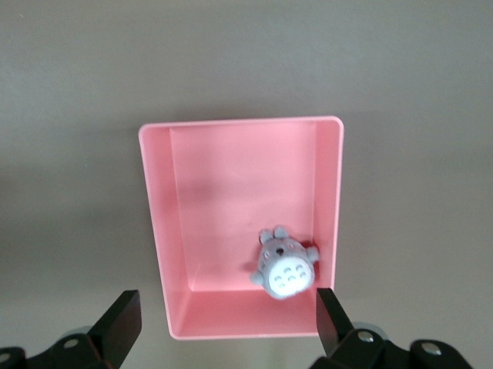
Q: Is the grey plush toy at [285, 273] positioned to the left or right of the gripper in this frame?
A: Right.
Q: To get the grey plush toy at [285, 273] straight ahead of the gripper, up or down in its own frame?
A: The gripper should go down.
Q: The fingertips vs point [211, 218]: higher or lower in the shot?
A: The fingertips are lower in the shot.
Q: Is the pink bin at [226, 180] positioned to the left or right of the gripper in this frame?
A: Left.
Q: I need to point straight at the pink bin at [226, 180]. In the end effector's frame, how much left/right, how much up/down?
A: You'd move 20 mm to the left and 33 mm up.
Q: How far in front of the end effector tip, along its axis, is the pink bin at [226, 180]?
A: Estimated 311 mm.
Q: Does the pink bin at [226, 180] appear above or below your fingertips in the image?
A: The pink bin at [226, 180] appears above the fingertips in the image.
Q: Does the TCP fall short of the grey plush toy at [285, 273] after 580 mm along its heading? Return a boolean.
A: false
